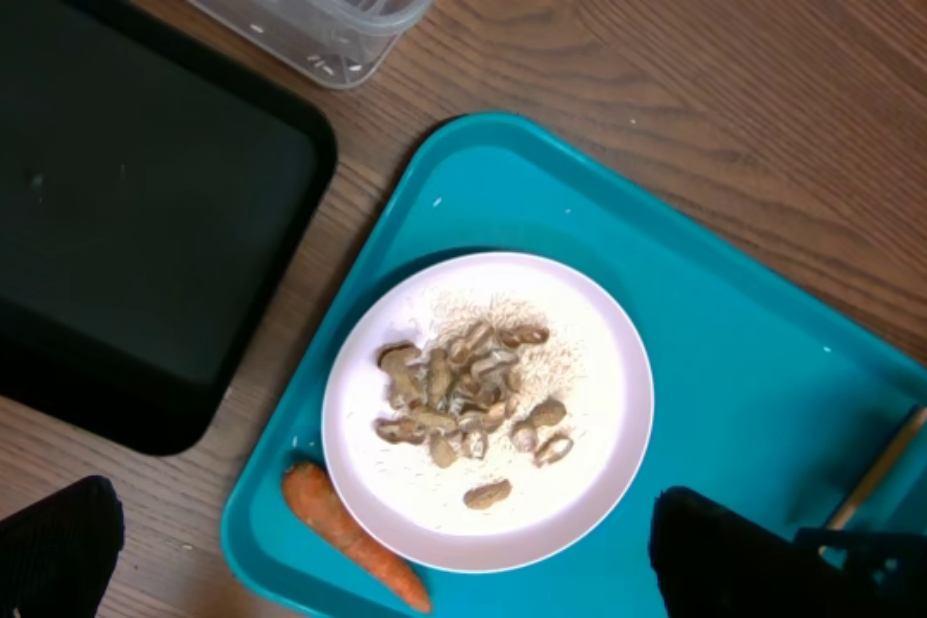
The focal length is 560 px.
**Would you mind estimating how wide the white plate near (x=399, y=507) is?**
0.184 m.

